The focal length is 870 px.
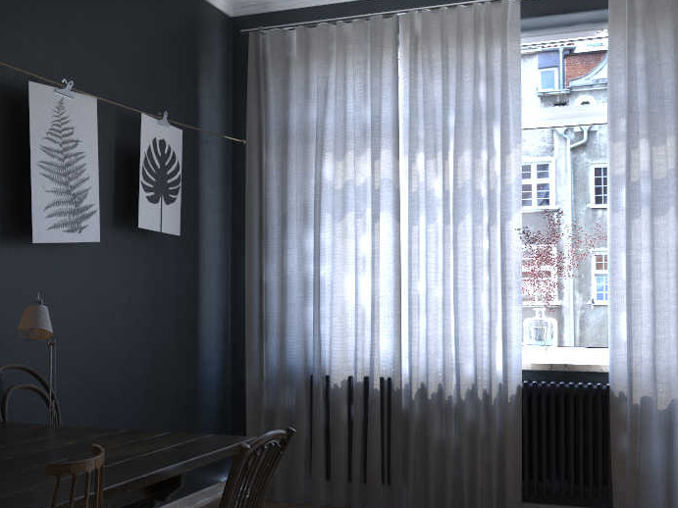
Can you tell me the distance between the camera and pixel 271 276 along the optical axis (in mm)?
5131

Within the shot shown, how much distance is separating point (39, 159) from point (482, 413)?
2.56 meters

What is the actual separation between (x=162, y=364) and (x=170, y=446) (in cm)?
207

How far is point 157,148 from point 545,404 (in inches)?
94.4

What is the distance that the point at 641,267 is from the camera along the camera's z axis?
4.38 meters

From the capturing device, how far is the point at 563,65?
4.98 m

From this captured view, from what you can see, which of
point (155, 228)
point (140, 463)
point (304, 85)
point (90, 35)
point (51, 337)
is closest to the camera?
point (140, 463)

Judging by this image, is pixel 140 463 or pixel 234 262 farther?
pixel 234 262

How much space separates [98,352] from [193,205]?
1.21m

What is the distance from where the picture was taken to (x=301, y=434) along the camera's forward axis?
4.96 metres

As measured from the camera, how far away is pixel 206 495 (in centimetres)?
497

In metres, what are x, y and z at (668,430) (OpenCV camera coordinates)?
(1.62, 0.86, 4.30)

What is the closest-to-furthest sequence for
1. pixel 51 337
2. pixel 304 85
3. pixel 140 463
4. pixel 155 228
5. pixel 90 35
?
pixel 140 463
pixel 51 337
pixel 90 35
pixel 155 228
pixel 304 85

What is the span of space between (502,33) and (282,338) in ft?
6.82

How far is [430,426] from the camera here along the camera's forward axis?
4.68 metres

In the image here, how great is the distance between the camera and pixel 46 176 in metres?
3.60

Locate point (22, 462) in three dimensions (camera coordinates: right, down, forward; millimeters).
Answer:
(-855, 562, 2308)

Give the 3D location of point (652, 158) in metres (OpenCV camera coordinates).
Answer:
(1.56, -0.47, 4.39)

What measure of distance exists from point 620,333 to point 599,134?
117 centimetres

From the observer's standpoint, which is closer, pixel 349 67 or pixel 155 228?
pixel 155 228

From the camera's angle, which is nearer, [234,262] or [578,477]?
[578,477]

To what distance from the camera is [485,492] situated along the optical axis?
4599 millimetres

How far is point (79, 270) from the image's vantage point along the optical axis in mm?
3946
